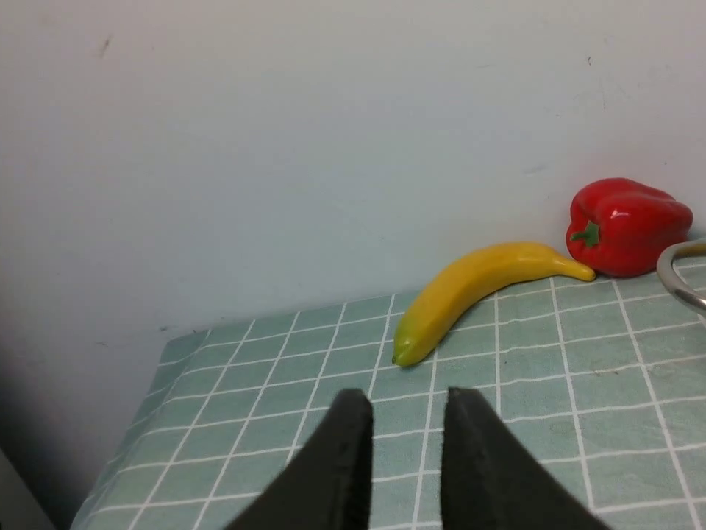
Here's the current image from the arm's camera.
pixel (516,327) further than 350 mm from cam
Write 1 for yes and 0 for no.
1
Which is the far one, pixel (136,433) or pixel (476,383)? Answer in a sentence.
Ranking pixel (136,433) and pixel (476,383) by depth, the farther comes out as pixel (136,433).
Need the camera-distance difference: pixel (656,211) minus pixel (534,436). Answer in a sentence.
Pixel (656,211) sits deeper in the scene than pixel (534,436), by 98 mm.
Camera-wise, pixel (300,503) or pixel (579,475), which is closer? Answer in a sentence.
Depth-wise, of pixel (300,503) and pixel (579,475), the nearer is pixel (300,503).
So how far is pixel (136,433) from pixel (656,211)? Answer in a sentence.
The distance from pixel (136,433) to pixel (656,211) is 430 mm.
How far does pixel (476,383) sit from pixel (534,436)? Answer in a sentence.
The 3D distance between pixel (534,436) and pixel (476,383) comes to 68 mm.
